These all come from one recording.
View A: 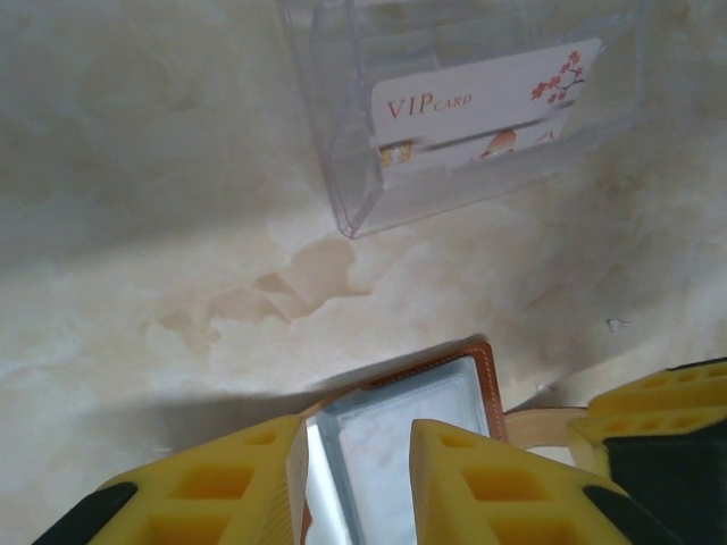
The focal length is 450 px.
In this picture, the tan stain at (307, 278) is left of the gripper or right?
left
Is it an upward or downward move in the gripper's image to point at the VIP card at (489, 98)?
up
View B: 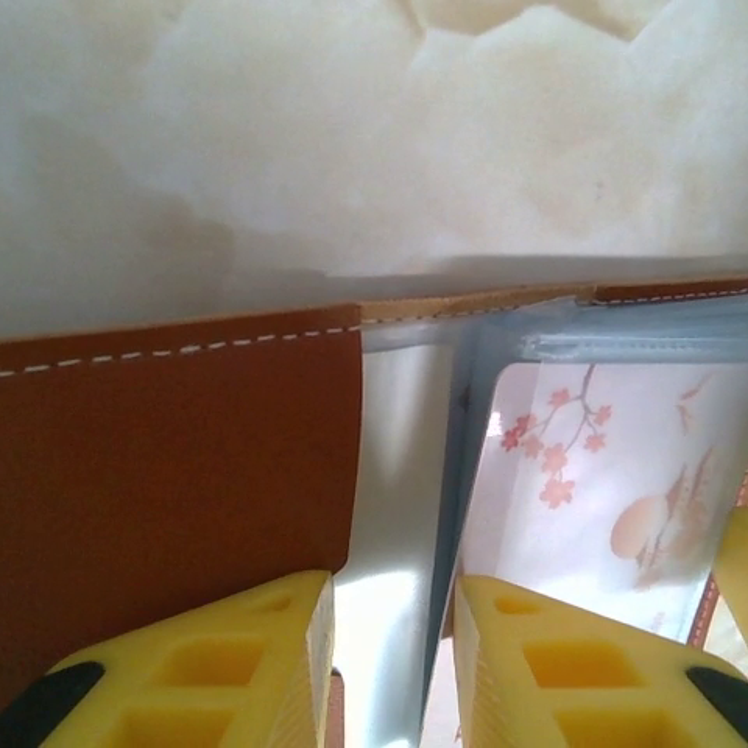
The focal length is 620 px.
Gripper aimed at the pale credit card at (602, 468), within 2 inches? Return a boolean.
True
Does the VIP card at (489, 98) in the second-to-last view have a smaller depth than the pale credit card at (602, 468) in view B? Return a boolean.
False
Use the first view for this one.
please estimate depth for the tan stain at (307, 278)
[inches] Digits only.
7
